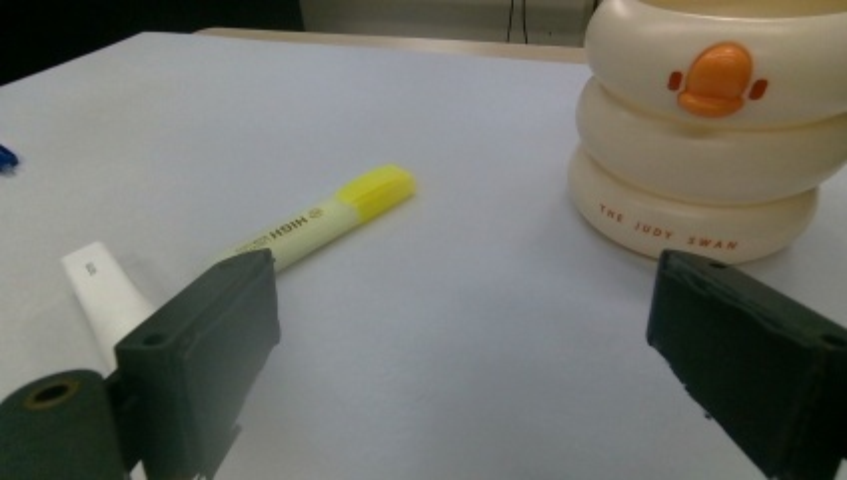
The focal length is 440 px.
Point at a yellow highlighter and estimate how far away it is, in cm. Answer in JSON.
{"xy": [328, 215], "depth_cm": 22.0}
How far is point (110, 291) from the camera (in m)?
0.181
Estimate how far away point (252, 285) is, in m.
0.082
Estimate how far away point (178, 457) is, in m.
0.063
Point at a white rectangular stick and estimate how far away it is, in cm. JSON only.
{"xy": [104, 295], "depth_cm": 18.0}
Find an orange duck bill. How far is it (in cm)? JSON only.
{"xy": [720, 81], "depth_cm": 13.3}
